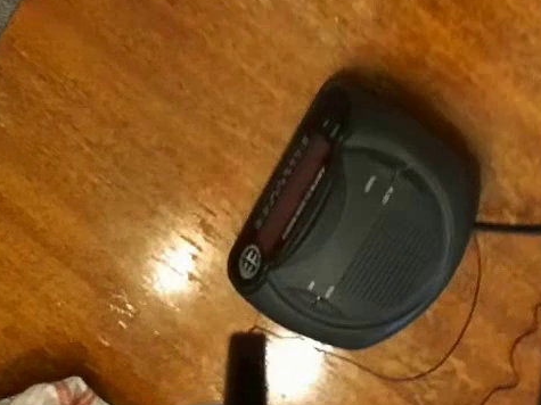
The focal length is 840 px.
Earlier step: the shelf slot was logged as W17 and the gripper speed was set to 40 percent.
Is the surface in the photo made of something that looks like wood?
Yes, it looks wooden.
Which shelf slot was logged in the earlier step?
The shelf slot was logged as W17.
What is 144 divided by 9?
16
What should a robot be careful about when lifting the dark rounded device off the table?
Avoid tugging its cord or snagging the thin wire.
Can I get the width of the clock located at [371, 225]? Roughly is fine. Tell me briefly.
My estimate is 4 inches.
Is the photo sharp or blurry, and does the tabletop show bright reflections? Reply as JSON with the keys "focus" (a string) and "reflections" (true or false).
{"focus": "blurry", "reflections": true}
